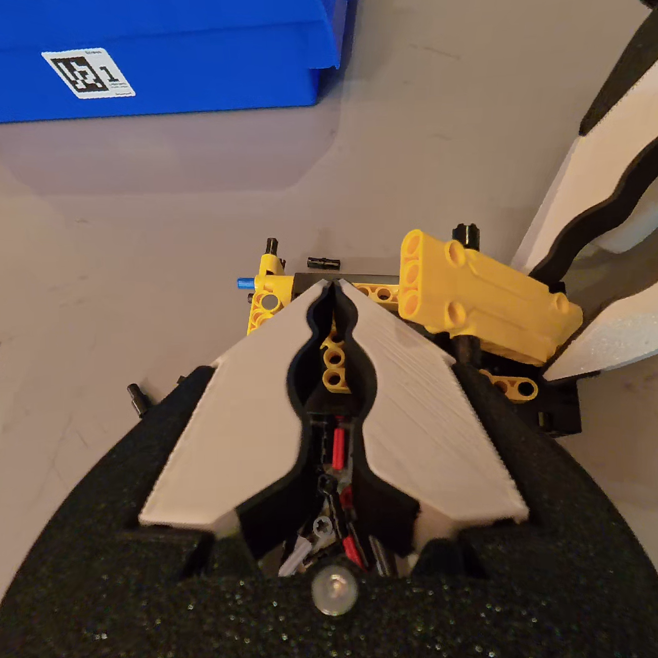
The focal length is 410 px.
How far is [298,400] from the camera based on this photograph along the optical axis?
0.289 feet

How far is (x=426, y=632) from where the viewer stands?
0.156 feet

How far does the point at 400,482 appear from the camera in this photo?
6.9cm

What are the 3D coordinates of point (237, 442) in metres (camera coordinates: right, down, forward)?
(-0.017, 0.022, 0.077)

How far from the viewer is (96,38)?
22.0 centimetres

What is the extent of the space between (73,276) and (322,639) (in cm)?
23.6

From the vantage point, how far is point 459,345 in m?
0.105

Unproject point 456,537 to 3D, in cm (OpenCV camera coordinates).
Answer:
(2.0, 3.2, 6.2)

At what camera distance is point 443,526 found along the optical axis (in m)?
0.063

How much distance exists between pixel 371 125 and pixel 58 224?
7.59 inches

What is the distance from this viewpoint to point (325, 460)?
0.164 meters

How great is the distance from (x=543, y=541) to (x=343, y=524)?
105 millimetres

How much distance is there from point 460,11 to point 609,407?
0.261 m

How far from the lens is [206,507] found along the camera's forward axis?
66 millimetres

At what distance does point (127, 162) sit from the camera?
0.257 m

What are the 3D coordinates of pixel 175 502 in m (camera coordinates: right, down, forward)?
(-0.025, 0.028, 0.067)
